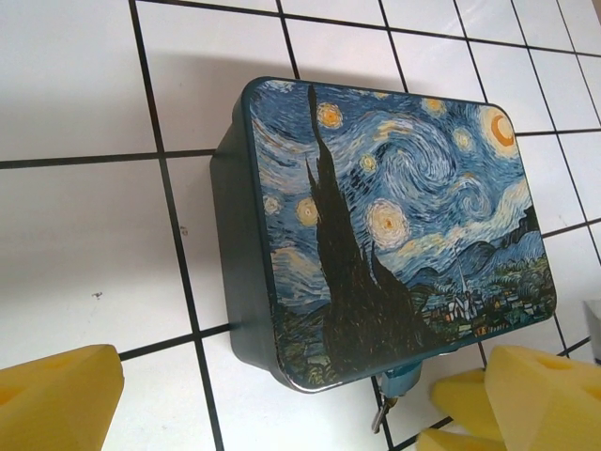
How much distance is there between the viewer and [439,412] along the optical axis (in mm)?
248

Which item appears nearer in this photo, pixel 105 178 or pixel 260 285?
pixel 260 285

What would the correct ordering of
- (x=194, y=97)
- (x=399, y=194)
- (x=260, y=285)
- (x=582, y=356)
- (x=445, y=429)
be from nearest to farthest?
(x=260, y=285)
(x=399, y=194)
(x=194, y=97)
(x=445, y=429)
(x=582, y=356)

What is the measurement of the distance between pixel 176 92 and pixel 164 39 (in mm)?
35

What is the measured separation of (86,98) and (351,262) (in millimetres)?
163

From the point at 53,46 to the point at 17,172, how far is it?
0.235 ft

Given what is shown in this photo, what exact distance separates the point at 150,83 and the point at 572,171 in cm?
41.1

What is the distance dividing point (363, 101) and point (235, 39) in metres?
0.117

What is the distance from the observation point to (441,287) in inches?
6.79

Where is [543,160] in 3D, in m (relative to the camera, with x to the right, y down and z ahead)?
(0.244, -0.067, 0.367)

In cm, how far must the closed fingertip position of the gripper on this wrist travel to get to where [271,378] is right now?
12.3

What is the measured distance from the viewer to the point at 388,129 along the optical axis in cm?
17.9

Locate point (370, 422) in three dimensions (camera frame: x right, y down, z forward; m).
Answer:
(0.044, 0.118, 0.225)

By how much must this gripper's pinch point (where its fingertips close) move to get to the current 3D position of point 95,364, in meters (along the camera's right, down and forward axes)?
(-0.047, -0.003, -0.011)

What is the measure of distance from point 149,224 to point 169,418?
9.7cm

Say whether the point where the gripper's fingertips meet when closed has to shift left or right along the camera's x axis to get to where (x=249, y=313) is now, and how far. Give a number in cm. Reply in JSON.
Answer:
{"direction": "left", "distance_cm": 2.3}

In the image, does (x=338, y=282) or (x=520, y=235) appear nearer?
(x=338, y=282)

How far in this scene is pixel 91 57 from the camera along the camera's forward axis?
0.657ft

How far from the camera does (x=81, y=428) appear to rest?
7.9cm

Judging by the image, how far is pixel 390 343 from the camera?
154 mm

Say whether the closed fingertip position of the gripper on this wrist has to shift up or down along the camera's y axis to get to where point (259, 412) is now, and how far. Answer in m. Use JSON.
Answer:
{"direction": "down", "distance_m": 0.065}

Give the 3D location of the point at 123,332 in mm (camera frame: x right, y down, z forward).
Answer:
(-85, 51, 179)

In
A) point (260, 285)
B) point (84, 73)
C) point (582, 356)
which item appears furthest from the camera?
point (582, 356)

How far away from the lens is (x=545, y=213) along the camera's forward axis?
0.348m

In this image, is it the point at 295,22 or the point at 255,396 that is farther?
the point at 295,22

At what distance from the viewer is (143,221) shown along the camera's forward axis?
194 mm

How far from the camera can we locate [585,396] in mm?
66
